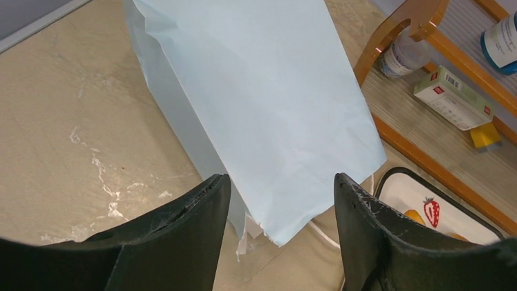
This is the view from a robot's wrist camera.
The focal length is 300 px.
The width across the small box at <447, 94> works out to 59 millimetres.
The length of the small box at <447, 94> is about 120 millimetres.
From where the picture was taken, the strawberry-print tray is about 435 millimetres away.
